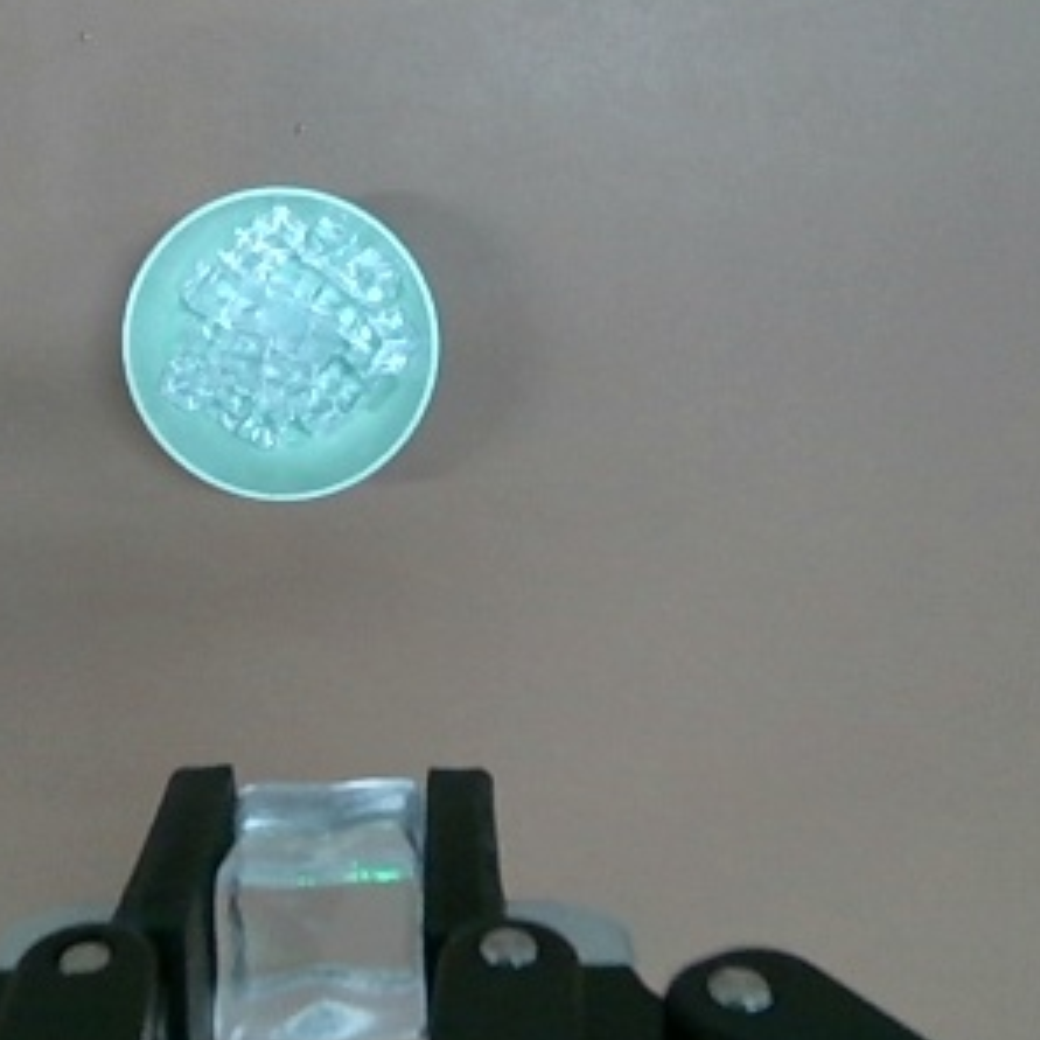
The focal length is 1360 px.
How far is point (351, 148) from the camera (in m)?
0.614
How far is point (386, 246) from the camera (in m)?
0.582
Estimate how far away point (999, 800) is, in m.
0.655
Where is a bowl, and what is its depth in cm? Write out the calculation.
Pixel: (281, 344)
Edge pixels: (120, 344), (439, 344)
Size in the image = 439 − 120 = 319 px
True size ≈ 13.7 cm
Depth = focal length × true size ÷ size in the image = 1360 × 13.7 ÷ 319 = 58.4 cm
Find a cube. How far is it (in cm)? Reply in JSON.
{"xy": [316, 915], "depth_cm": 15.1}
